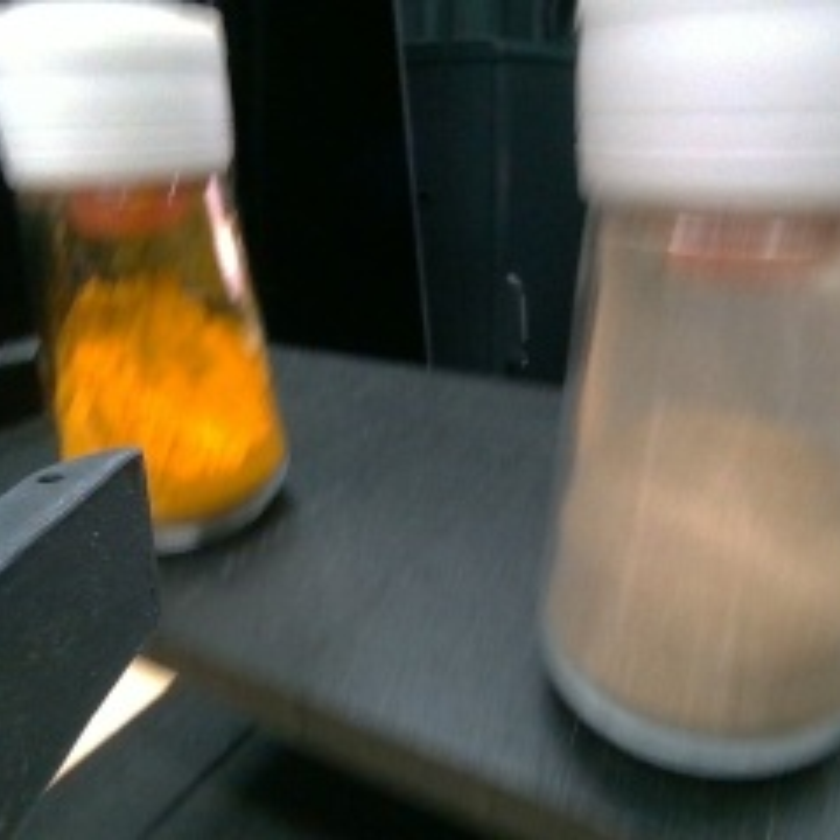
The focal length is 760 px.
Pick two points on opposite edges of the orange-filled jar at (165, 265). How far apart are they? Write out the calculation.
True size ≈ 5.1 cm
Edges: (39, 285), (243, 253)
Size in the image = sqrt((243 - 39)^2 + (285 - 253)^2) = 206 px
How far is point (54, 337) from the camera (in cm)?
19.6
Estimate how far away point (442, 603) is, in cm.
19.7
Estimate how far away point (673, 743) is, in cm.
14.4
